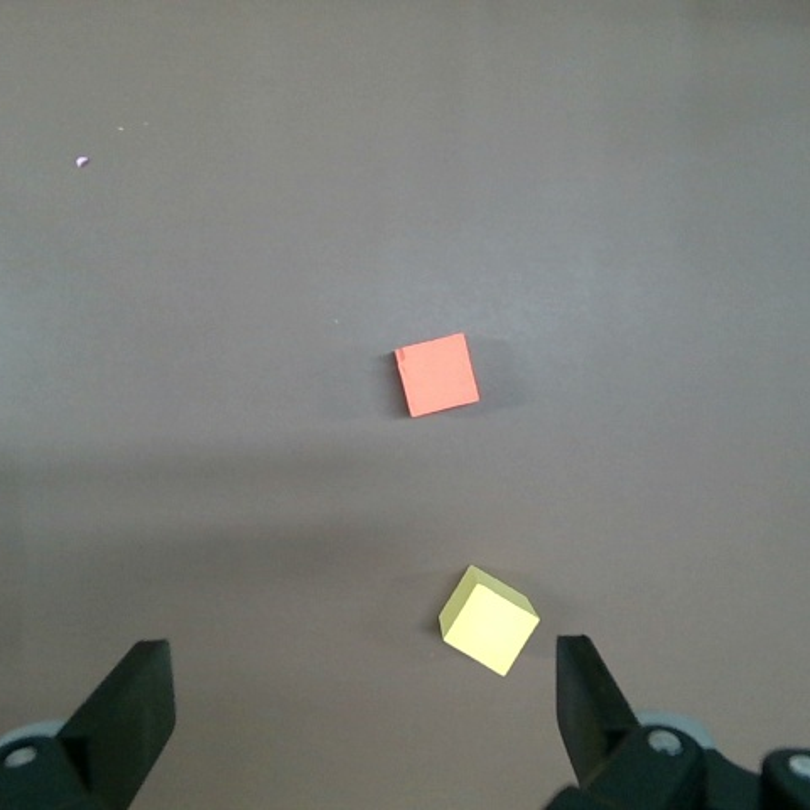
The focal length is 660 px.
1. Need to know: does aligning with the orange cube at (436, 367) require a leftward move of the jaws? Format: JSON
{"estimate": false}
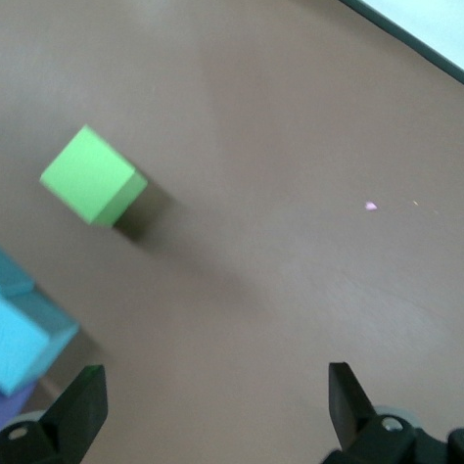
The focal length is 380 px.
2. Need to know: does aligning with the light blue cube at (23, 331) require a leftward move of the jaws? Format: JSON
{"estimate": true}
